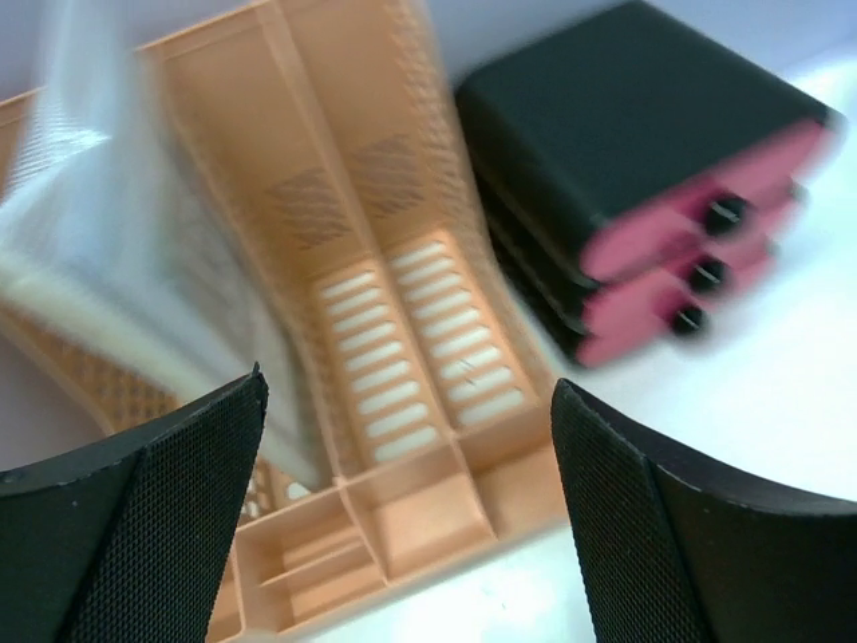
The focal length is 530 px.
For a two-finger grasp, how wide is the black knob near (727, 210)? approximately 2.1 cm
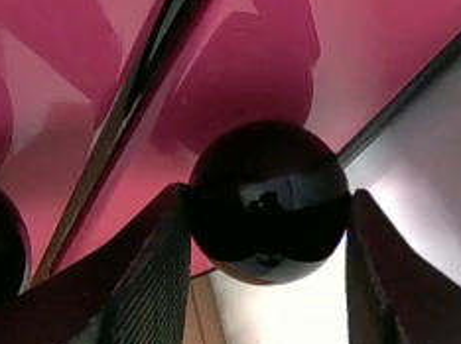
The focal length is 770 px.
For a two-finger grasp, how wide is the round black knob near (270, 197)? approximately 2.8 cm
